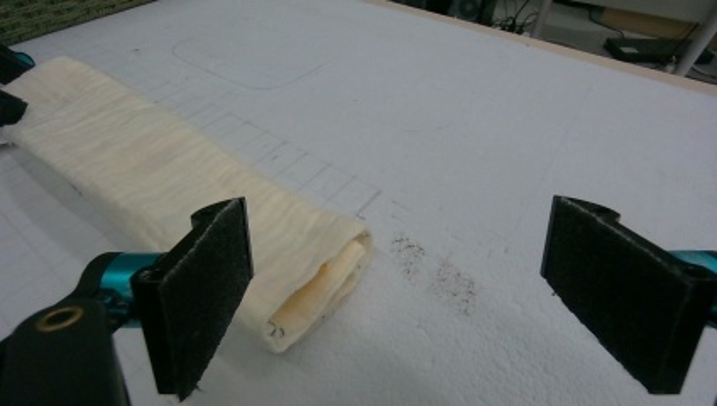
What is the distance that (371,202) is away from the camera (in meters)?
0.214

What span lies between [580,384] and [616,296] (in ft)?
0.314

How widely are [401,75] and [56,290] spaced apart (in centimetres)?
27.9

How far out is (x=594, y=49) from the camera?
186.7cm

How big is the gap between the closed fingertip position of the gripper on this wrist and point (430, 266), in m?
0.080

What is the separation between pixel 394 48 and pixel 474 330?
28.5 cm

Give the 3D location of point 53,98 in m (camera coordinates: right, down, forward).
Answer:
(-0.210, -0.072, 0.251)

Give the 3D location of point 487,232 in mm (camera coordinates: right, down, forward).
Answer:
(71, 16, 199)

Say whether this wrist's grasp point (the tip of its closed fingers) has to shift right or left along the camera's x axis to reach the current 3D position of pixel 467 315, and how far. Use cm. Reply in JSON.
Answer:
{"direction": "right", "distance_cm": 4.1}

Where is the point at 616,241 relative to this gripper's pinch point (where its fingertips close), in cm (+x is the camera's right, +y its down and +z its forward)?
(4.4, -0.1, -3.8)

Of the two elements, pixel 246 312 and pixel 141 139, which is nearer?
pixel 246 312

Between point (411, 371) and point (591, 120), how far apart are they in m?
0.238

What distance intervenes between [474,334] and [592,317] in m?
0.083

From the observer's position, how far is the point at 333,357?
0.152 m

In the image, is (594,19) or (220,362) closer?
(220,362)

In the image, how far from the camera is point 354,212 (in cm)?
20.9

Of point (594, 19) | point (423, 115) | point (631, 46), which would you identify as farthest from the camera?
point (594, 19)

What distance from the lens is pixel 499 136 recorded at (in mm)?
260

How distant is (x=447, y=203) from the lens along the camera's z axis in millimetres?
214

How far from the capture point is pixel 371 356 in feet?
0.502

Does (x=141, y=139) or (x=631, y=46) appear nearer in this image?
(x=141, y=139)

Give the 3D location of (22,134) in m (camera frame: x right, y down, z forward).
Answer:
(-0.206, -0.043, 0.225)

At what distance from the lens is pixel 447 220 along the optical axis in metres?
0.205

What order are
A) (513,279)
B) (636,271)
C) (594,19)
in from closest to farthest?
(636,271)
(513,279)
(594,19)

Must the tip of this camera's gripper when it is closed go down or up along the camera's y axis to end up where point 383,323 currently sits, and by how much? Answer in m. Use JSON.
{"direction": "down", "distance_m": 0.045}

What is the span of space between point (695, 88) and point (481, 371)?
0.335 meters

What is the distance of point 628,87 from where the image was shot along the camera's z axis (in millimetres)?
312
